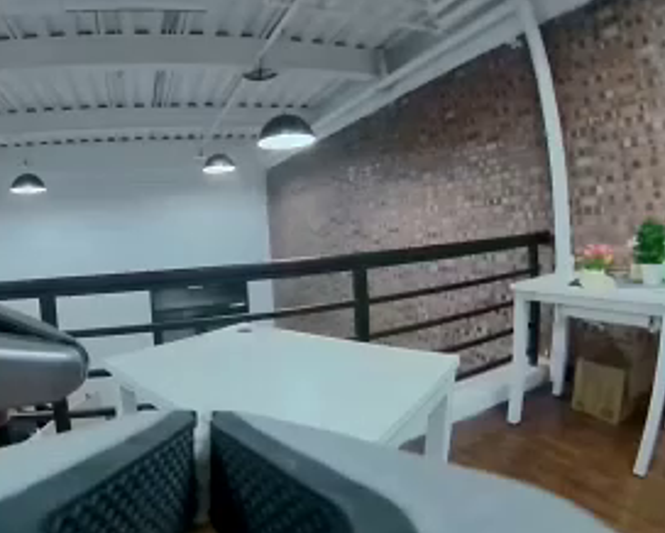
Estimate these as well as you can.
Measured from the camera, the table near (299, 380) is 0.90m away.
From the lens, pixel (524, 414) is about 2.19m away.
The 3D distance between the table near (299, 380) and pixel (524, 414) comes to 1.89m.
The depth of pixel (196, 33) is 2.84m.
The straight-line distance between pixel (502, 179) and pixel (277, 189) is 4.48m.
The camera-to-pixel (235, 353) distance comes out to 1.08m.
